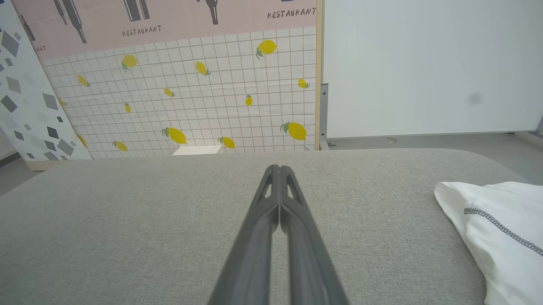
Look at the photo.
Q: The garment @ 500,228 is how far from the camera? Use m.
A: 0.21 m
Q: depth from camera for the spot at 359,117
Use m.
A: 1.08 m
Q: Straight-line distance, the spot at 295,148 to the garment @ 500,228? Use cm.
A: 80 cm
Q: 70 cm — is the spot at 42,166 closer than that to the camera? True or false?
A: false
